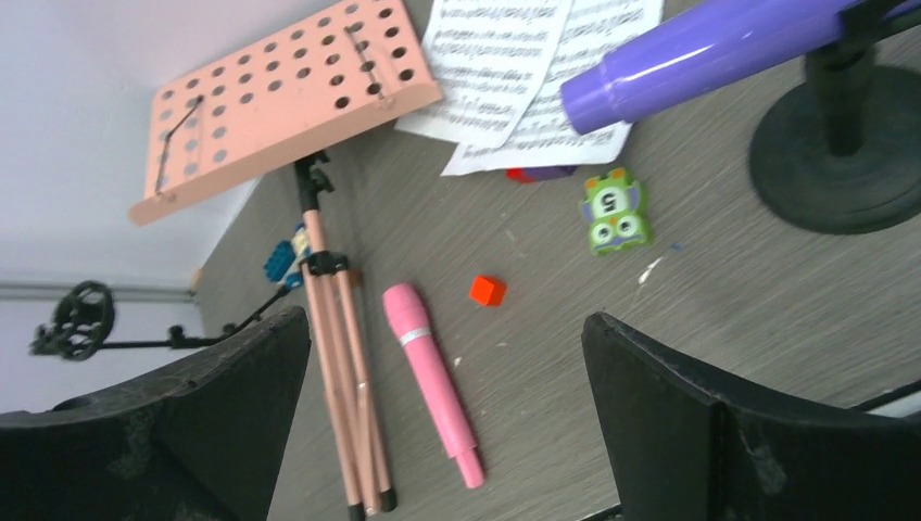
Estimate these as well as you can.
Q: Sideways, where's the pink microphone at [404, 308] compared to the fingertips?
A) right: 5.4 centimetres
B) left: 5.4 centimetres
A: B)
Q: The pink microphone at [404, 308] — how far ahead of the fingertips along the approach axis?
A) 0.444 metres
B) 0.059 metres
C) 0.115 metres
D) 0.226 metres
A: D)
